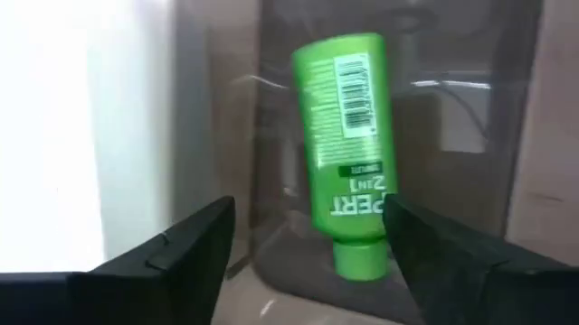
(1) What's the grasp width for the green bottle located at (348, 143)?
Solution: roughly 1.4 inches
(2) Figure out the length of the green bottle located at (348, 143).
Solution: roughly 3.8 inches
